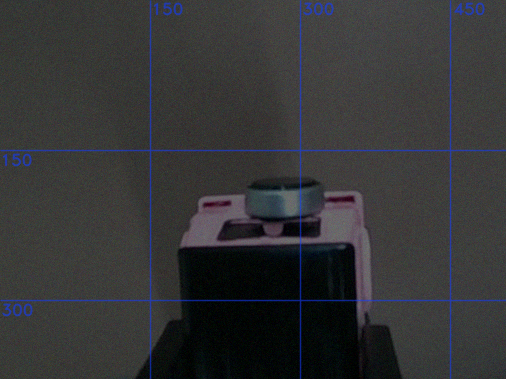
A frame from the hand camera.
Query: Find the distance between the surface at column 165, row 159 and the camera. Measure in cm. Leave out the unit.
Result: 26.2
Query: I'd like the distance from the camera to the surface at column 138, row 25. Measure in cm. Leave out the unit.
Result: 25.9
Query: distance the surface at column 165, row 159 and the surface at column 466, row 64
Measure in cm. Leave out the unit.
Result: 14.3
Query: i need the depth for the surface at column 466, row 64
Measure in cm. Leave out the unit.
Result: 25.0
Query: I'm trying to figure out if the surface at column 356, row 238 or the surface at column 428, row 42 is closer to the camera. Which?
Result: surface at column 356, row 238
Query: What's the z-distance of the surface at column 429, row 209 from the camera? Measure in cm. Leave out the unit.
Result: 25.5
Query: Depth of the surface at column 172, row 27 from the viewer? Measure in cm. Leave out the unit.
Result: 25.8
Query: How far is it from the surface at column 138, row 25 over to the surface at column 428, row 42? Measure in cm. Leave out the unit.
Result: 13.1
